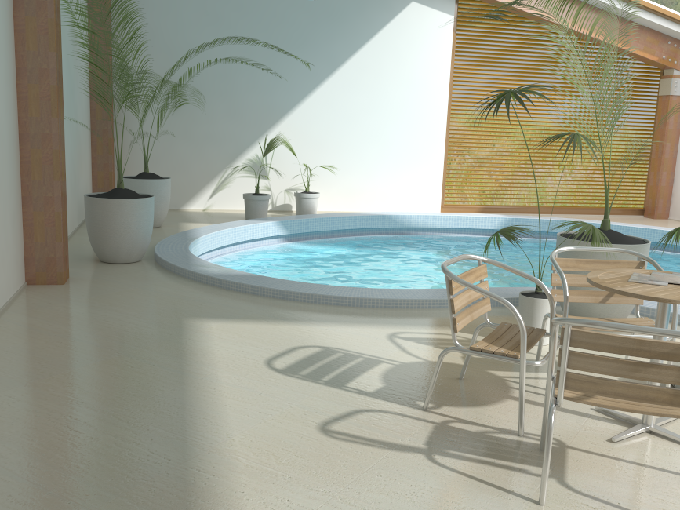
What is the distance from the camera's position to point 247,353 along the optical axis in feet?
13.8

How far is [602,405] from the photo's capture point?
2689mm

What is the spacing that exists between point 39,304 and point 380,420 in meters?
3.04

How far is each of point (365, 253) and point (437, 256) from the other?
3.17 feet

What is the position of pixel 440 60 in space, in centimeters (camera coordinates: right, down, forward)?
(166, -323, 1160)

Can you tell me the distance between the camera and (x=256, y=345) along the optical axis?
14.4 feet

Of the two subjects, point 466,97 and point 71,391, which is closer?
point 71,391

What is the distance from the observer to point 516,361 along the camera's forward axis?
3.20 metres

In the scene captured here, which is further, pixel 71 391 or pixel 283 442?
pixel 71 391

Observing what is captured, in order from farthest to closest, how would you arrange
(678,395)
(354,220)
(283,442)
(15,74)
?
(354,220)
(15,74)
(283,442)
(678,395)

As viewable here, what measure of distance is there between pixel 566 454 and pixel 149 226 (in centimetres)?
482

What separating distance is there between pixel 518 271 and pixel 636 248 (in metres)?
1.69

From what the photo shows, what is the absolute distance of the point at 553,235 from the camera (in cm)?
1144

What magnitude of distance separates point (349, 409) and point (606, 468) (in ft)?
3.91

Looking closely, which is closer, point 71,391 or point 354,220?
point 71,391

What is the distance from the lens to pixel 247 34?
10823 mm

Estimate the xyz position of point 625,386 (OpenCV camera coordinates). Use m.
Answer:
(1.04, 0.48, 2.55)

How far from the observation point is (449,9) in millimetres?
11482

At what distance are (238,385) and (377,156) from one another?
330 inches

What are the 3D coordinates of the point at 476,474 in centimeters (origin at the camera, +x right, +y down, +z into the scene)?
(56, 89, 283)

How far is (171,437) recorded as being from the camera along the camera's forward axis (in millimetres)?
3036

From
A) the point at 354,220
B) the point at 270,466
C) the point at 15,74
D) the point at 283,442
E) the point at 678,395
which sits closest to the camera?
the point at 678,395

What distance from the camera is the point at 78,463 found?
2.77 metres
